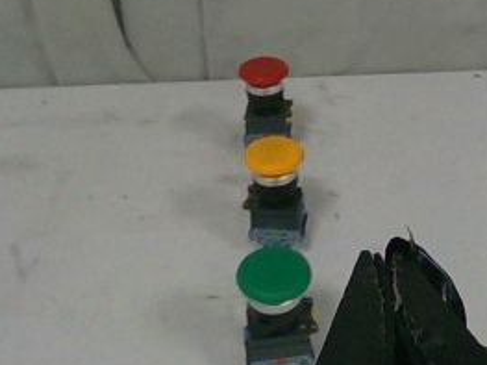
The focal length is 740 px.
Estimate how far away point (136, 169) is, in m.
0.579
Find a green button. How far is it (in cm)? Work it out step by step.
Pixel: (274, 275)
Opposite edges: (237, 276), (310, 276)
Span in the image = 310 - 237 = 73 px
Real span ≈ 3.6 cm
Depth = focal length * real span / span in the image = 740 * 3.6 / 73 = 36.5 cm
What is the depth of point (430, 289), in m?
0.089
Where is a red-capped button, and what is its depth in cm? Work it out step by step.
Pixel: (262, 71)
Opposite edges: (239, 72), (287, 72)
Span in the image = 287 - 239 = 48 px
Real span ≈ 3.6 cm
Depth = focal length * real span / span in the image = 740 * 3.6 / 48 = 55.5 cm
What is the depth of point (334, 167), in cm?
57.3
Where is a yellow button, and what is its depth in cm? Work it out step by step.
Pixel: (274, 156)
Opposite edges: (245, 157), (302, 157)
Span in the image = 302 - 245 = 57 px
Real span ≈ 3.6 cm
Depth = focal length * real span / span in the image = 740 * 3.6 / 57 = 46.7 cm
